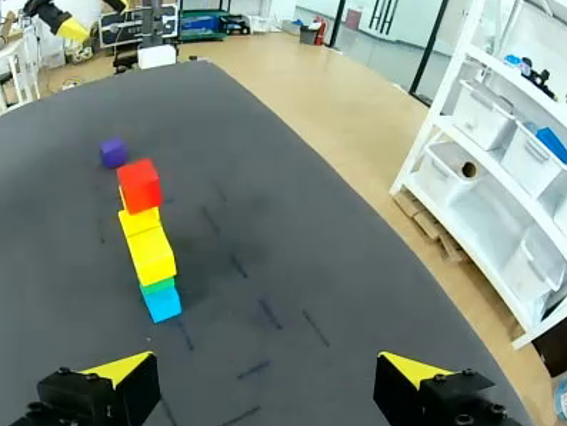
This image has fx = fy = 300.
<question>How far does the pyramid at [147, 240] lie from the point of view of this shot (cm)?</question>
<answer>It's roughly 21.7 centimetres from the lens.</answer>
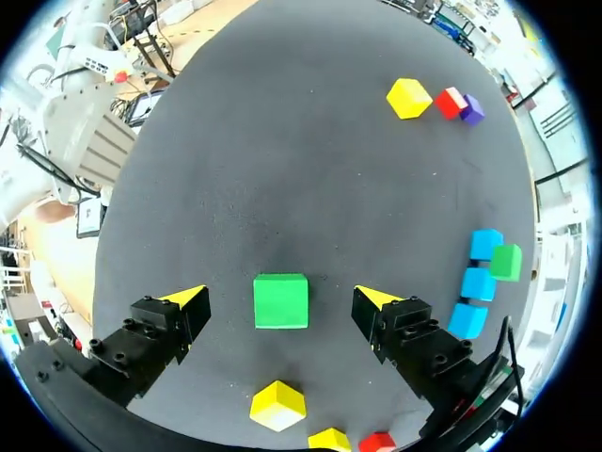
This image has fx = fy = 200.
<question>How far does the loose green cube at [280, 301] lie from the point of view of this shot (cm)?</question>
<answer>It's roughly 10.1 centimetres from the lens.</answer>
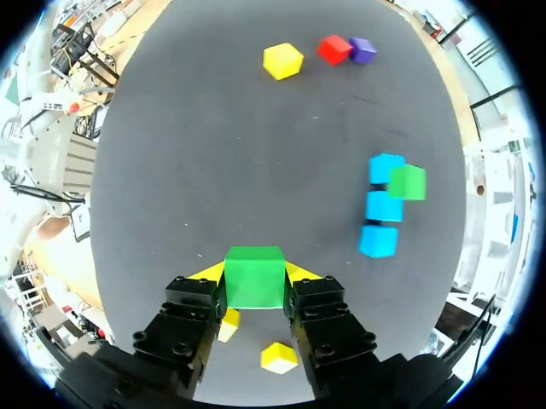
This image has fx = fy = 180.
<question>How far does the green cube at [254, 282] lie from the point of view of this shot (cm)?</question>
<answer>It's roughly 8.3 centimetres from the lens.</answer>
